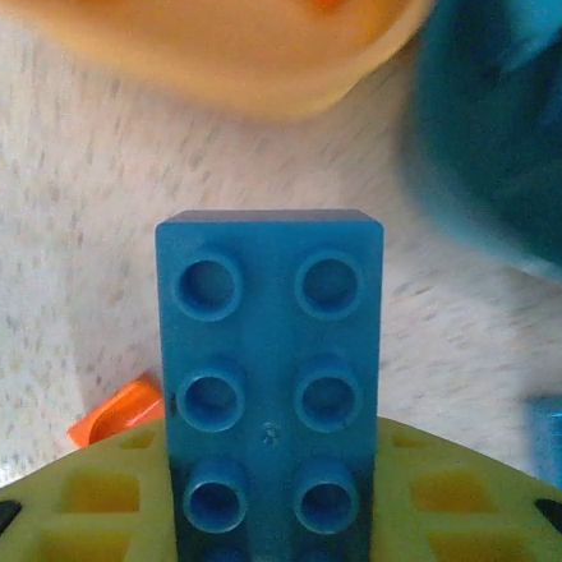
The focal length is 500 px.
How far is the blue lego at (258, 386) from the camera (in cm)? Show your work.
Real span ≈ 3.0 cm
Opposite edges: (164, 386), (376, 386)
Span in the image = 376 - 164 = 212 px
Distance = focal length * real span / span in the image = 500 * 3.0 / 212 = 7.1 cm
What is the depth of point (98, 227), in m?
0.203
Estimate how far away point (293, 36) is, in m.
0.202
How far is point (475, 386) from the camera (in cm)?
20.0
